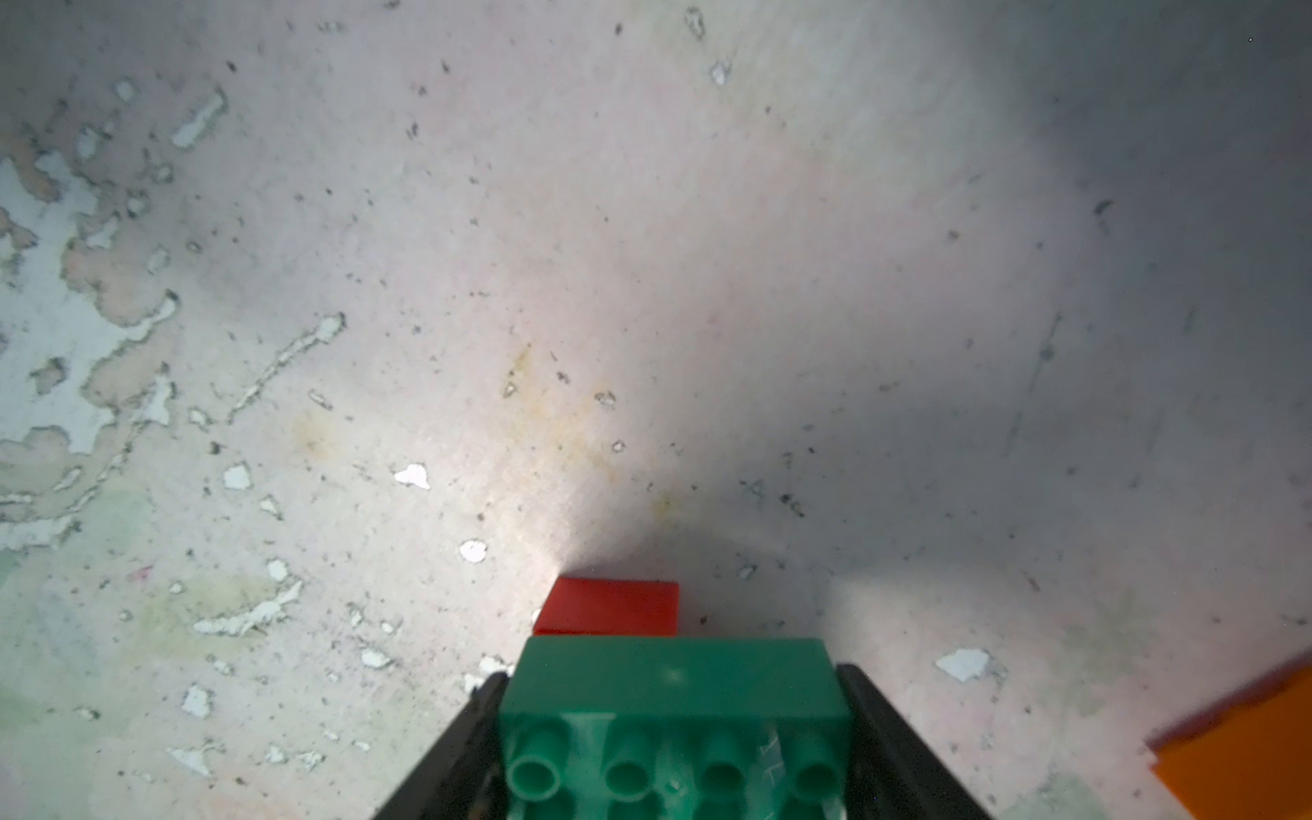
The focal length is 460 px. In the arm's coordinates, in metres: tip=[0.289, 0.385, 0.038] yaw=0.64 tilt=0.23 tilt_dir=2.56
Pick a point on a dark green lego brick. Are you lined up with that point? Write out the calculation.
Dark green lego brick: pixel (644, 727)
Where the gripper would land: (664, 684)
Offset right in the image ≈ -0.002 m
Offset up in the image ≈ 0.008 m (measured in the arm's xy plane; from this camera angle, the point appears below the landing spot)
Image right, in the arm's axes = (cos(yaw), sin(yaw)) = (cos(0.64), sin(0.64)) = (0.802, 0.597)
Image up, in the arm's axes = (-sin(yaw), cos(yaw)) = (-0.597, 0.802)
Move = offset right · image right + offset up · image up = -0.002 · (0.802, 0.597) + 0.008 · (-0.597, 0.802) = (-0.006, 0.005) m
New position = tip + move = (0.289, 0.385) + (-0.006, 0.005) = (0.283, 0.390) m
Distance to move = √((-0.006)² + 0.005²) = 0.008 m
Lined up (within 0.02 m)? 0.008 < 0.02, so yes
